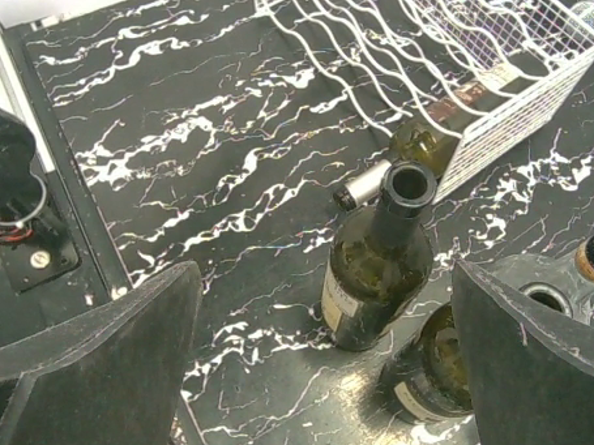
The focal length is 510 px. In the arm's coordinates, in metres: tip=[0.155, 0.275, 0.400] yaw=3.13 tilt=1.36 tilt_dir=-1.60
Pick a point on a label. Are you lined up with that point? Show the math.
Label: pixel (405, 397)
Where the gripper would land if lowered vertically: (306, 417)
Gap right in the image ≈ 0.078 m
Gap up in the image ≈ 0.006 m
Image right, in the arm's axes = (cos(yaw), sin(yaw)) = (cos(3.13), sin(3.13)) = (-1.000, 0.012)
Image up, in the arm's axes = (-sin(yaw), cos(yaw)) = (-0.012, -1.000)
Move = gap right × image right + gap up × image up = 0.078 × (-1.000, 0.012) + 0.006 × (-0.012, -1.000) = (-0.078, -0.005) m
Target = tip + move = (0.155, 0.275) + (-0.078, -0.005) = (0.077, 0.270) m
Length of the move = √((-0.078)² + (-0.005)²) = 0.078 m
Lined up (within 0.02 m)? 0.078 ≥ 0.02, so no
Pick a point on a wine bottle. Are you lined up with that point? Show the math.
Wine bottle: pixel (417, 141)
Where the gripper would land if lowered vertically: (306, 417)
Gap right in the image ≈ 0.113 m
Gap up in the image ≈ 0.272 m
Image right, in the arm's axes = (cos(yaw), sin(yaw)) = (cos(3.13), sin(3.13)) = (-1.000, 0.012)
Image up, in the arm's axes = (-sin(yaw), cos(yaw)) = (-0.012, -1.000)
Move = gap right × image right + gap up × image up = 0.113 × (-1.000, 0.012) + 0.272 × (-0.012, -1.000) = (-0.116, -0.271) m
Target = tip + move = (0.155, 0.275) + (-0.116, -0.271) = (0.039, 0.004) m
Length of the move = √((-0.116)² + (-0.271)²) = 0.295 m
Lined up (within 0.02 m)? 0.295 ≥ 0.02, so no
